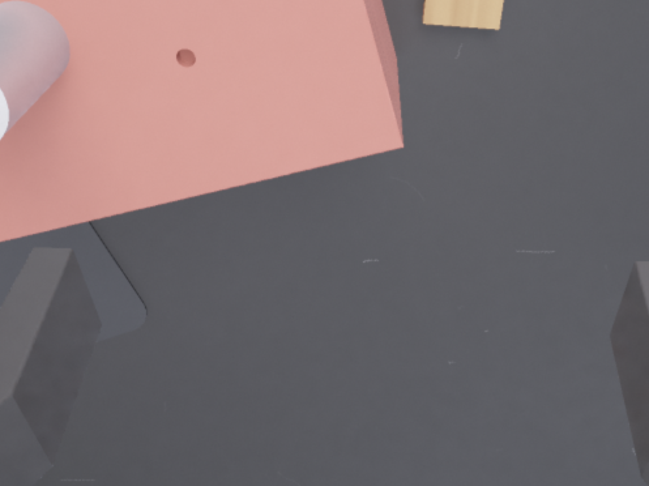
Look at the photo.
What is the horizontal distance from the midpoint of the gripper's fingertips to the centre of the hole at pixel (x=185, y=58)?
0.051 metres
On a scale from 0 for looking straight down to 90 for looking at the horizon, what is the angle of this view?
33 deg
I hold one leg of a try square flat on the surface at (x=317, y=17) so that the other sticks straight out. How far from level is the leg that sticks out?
90 deg
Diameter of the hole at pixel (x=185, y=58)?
0.005 metres
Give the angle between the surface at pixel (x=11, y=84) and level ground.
90 deg
